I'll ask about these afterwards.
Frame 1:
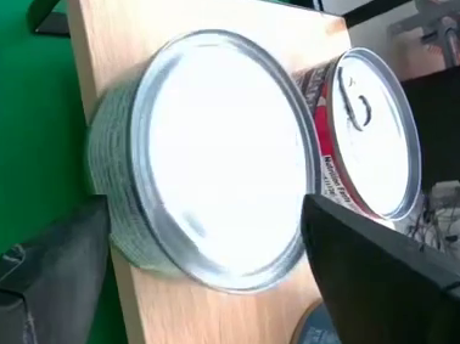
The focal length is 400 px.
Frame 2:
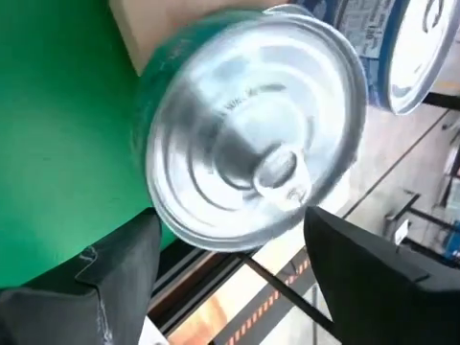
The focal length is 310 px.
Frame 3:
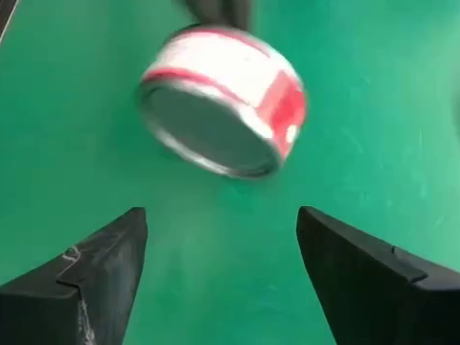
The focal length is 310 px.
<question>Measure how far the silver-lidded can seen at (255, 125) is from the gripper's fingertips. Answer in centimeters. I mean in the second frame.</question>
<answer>3.5 cm</answer>
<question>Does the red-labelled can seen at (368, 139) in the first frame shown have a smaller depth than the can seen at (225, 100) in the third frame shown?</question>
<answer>no</answer>
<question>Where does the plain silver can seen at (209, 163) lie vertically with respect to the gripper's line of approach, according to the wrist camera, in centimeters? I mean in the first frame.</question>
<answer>up 0.8 cm</answer>
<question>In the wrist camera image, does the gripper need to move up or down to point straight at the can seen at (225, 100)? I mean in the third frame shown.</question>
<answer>up</answer>
